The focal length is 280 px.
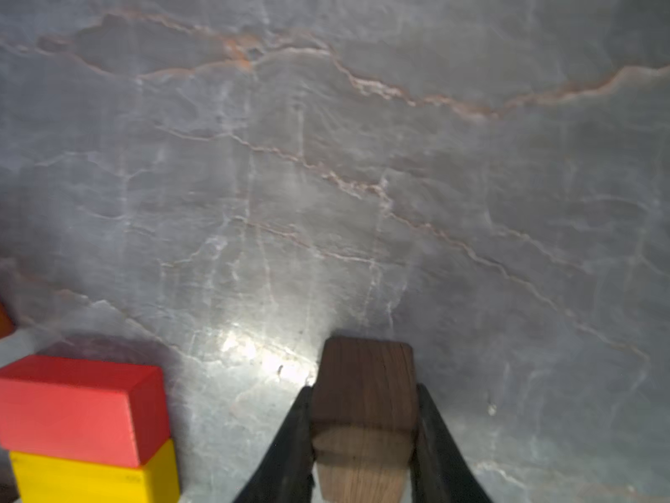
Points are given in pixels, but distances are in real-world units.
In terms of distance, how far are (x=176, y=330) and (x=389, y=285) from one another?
79mm

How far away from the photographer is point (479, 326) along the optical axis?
8.6 cm

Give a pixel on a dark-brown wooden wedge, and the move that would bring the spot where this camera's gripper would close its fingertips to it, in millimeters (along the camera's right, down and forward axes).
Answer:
(365, 371), offset (2, -15, -10)

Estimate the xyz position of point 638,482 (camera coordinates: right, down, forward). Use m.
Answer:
(0.100, 0.071, 0.086)

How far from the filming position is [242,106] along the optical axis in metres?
0.087

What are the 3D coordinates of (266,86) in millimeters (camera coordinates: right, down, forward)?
(-20, -46, 85)

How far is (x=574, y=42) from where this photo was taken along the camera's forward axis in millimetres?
67

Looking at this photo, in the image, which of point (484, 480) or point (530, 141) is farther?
point (484, 480)

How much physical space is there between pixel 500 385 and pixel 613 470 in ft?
0.152

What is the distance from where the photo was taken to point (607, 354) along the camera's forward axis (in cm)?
8.0

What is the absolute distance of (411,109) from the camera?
0.078m

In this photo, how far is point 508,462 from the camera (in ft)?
0.306

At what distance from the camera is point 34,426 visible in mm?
110

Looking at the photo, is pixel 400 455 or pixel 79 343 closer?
pixel 400 455

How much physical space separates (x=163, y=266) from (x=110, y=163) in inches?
1.42

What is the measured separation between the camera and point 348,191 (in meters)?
0.086

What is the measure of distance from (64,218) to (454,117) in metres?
0.135

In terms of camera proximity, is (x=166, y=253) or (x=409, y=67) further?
(x=166, y=253)
